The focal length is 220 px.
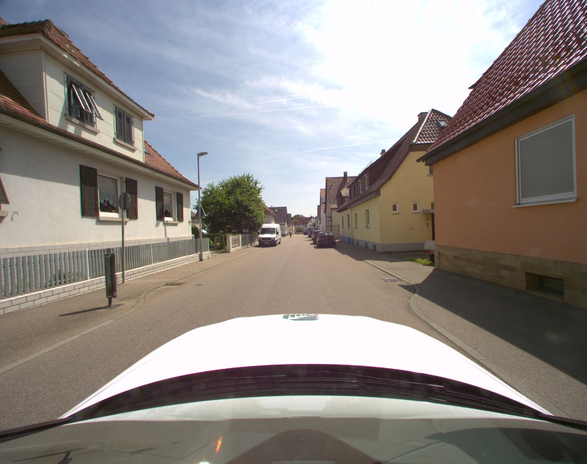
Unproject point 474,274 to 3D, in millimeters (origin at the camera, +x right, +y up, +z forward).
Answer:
(4764, -1146, 5905)

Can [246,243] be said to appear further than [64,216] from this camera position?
Yes

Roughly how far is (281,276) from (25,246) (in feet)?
22.7

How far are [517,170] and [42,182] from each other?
472 inches

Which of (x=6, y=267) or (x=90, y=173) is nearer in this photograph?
(x=6, y=267)

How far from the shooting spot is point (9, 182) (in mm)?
5486

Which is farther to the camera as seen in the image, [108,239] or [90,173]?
[108,239]

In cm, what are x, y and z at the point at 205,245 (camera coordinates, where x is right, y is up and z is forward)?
(-578, -94, 1372)

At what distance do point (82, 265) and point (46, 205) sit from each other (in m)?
1.97

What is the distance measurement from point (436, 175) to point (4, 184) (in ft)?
39.6

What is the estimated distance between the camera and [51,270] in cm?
621

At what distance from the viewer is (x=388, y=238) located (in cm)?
1331

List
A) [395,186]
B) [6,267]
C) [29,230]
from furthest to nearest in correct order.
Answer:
[395,186], [29,230], [6,267]

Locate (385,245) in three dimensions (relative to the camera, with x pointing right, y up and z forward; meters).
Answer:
(5.32, -0.87, 13.31)

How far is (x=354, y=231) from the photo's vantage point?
66.5ft

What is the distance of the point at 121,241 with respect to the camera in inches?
342

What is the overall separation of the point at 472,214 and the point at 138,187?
12538 mm

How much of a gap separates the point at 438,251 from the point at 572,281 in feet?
12.2

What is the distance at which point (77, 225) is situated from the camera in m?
7.09

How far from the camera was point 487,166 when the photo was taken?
5.42 metres

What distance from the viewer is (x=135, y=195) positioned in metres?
9.54

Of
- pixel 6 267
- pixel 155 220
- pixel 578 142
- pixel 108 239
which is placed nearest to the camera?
pixel 578 142

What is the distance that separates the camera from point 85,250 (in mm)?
6308
